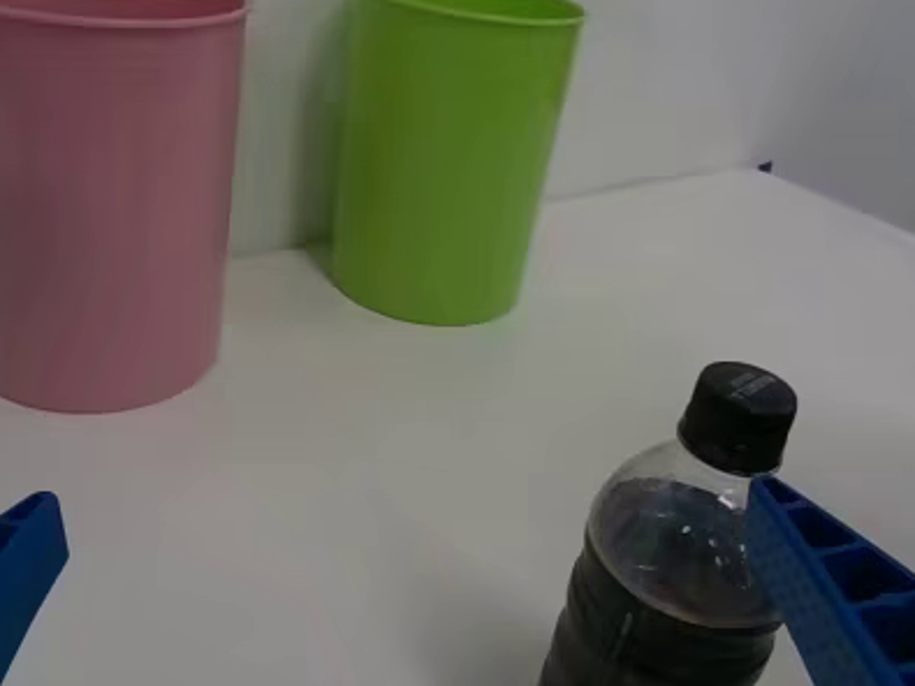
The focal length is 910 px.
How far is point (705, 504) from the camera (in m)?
0.277
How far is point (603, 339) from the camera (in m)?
0.678
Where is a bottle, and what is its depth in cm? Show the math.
Pixel: (661, 629)
Edge pixels: (570, 577), (772, 638)
Size in pixels = √((772 - 570)² + (638 - 577)²) = 211 px
True size ≈ 6.6 cm
Distance = focal length × true size / size in pixels = 910 × 6.6 / 211 = 28.5 cm
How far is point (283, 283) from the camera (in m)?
0.690
